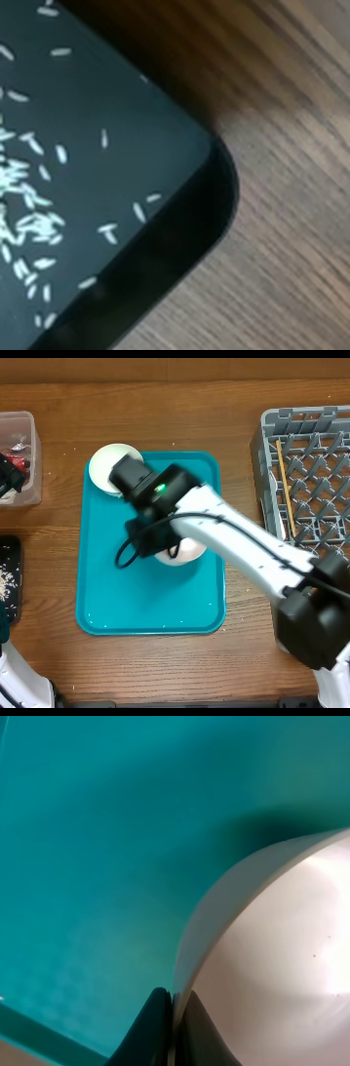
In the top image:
(1) If you measured straight from the spot at x=7, y=44 to the black tray at x=111, y=171 with a ruler, what would you get? Roughly is fine.
Solution: 5 centimetres.
(2) How far away does the spot at x=17, y=122 sit from the point where this was shot? Roughly is fine.
Solution: 25 centimetres.
(3) Find the depth of the spot at x=266, y=15. Roughly is fine.
Solution: 23 centimetres.
(4) Can you tell how far the black tray at x=111, y=171 is from the camera? Roughly is fine.
Solution: 25 centimetres.
(5) how far between the spot at x=309, y=227 and the spot at x=17, y=122
Roughly is fine.
Solution: 10 centimetres.
(6) Depth of the spot at x=309, y=227 from the viewer? Roughly is fine.
Solution: 25 centimetres.
